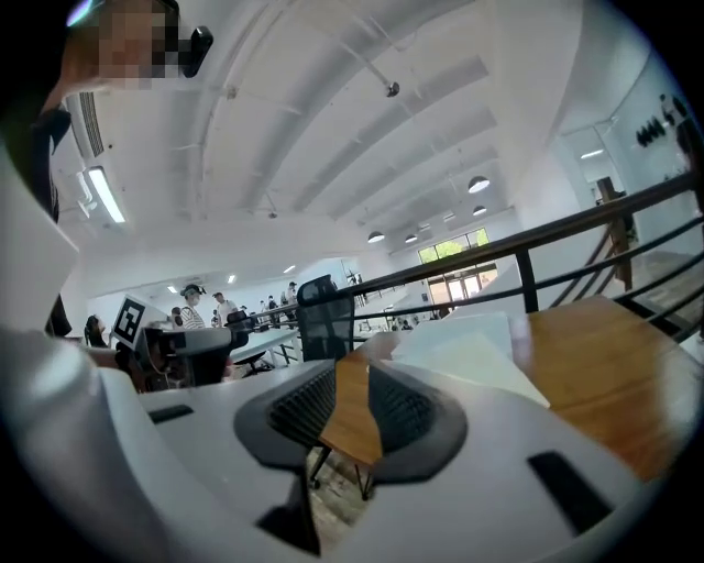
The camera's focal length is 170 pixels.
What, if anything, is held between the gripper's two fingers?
Nothing

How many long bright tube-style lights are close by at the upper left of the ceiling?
One

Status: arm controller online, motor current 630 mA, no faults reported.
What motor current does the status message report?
630 mA

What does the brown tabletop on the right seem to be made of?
Wood

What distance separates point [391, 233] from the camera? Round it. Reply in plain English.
Close to 21 ft.

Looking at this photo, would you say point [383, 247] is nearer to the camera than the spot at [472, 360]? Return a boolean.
False

